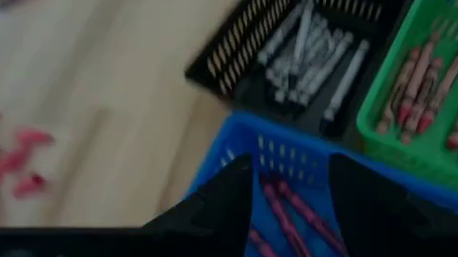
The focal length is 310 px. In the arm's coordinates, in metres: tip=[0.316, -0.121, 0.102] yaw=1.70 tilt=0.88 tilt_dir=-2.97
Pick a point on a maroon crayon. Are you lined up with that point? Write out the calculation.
Maroon crayon: pixel (289, 225)
Where the gripper would land if it went straight down: (291, 223)
Error right in the image ≈ -0.001 m
Error up in the image ≈ -0.001 m
Image right, in the arm's axes = (cos(yaw), sin(yaw)) = (cos(1.70), sin(1.70)) = (-0.129, 0.992)
Image up, in the arm's axes = (-sin(yaw), cos(yaw)) = (-0.992, -0.129)
Move = error right × image right + error up × image up = -0.001 × (-0.129, 0.992) + (-0.001) × (-0.992, -0.129) = (0.001, -0.001) m
Target = tip + move = (0.316, -0.121) + (0.001, -0.001) = (0.317, -0.122) m
Distance to move = √(0.001² + (-0.001)²) = 0.001 m
Lined up (within 0.02 m)? 0.001 < 0.02, so yes
